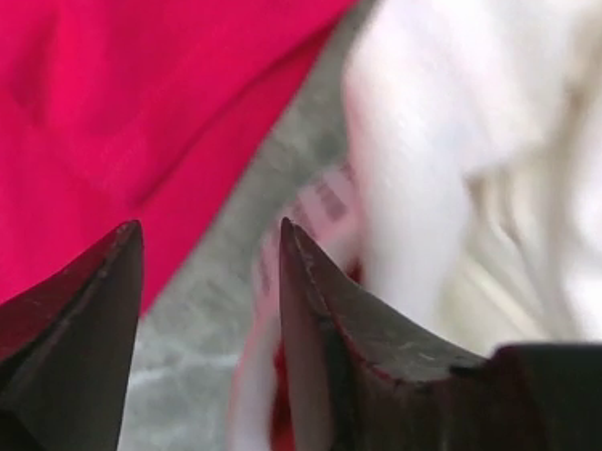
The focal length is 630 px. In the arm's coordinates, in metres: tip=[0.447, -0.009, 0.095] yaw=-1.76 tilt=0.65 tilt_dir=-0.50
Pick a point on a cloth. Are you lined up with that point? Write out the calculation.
Cloth: at (16, 21)
Where the gripper would land if it went straight down: (169, 153)
Error right in the picture ≈ -0.048 m
Error up in the picture ≈ 0.047 m
Picture right, in the arm's axes = (cos(yaw), sin(yaw)) = (cos(-1.76), sin(-1.76)) = (-0.188, -0.982)
Picture up, in the arm's axes = (-sin(yaw), cos(yaw)) = (0.982, -0.188)
Move = error right × picture right + error up × picture up = -0.048 × (-0.188, -0.982) + 0.047 × (0.982, -0.188) = (0.055, 0.038) m
Target = tip + move = (0.447, -0.009) + (0.055, 0.038) = (0.502, 0.029) m
Length of the move = √(0.055² + 0.038²) = 0.067 m
Lined up (within 0.02 m)? 0.067 ≥ 0.02, so no
